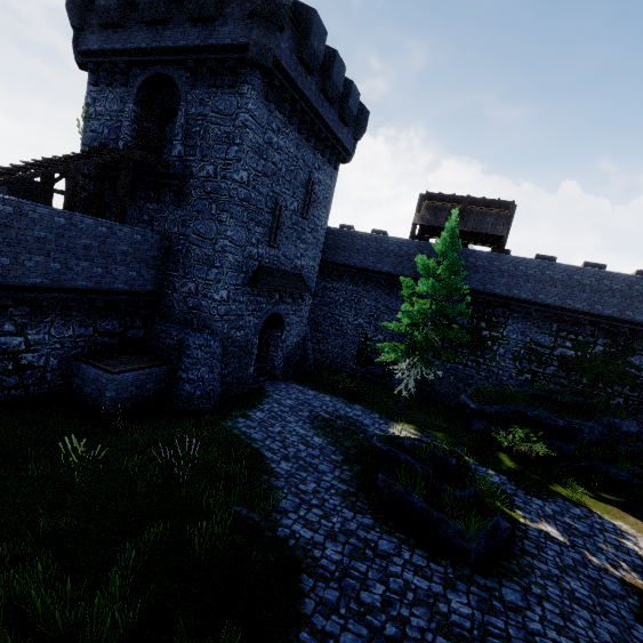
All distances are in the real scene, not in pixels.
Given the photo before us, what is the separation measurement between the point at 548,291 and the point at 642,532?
551 inches

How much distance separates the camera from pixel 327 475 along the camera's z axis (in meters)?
11.8

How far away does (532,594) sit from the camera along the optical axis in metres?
7.90

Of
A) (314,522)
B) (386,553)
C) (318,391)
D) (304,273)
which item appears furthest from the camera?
(304,273)

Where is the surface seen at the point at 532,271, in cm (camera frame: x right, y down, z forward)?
(1319, -308, 2301)

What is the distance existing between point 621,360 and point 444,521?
64.2 ft

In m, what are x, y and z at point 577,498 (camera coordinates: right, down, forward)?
(9.84, 6.84, 13.81)

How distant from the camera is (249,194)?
52.1ft

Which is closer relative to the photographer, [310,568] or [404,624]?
[404,624]

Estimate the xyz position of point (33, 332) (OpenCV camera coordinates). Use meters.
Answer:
(-9.93, 0.42, 12.57)

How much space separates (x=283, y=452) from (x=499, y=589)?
24.0 ft

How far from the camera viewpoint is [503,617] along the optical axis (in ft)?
23.2

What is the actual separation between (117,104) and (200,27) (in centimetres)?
556

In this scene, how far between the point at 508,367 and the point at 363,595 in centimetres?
2056

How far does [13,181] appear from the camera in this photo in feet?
37.7

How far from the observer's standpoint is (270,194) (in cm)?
1725

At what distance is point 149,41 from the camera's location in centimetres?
1596

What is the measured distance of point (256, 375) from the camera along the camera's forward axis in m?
20.5

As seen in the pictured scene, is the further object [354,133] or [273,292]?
[354,133]

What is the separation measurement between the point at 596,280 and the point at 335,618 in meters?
23.4

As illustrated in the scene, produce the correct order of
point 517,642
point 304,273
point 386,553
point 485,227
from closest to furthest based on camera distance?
point 517,642 < point 386,553 < point 304,273 < point 485,227

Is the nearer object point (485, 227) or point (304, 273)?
point (304, 273)

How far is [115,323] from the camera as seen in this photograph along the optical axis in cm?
1543
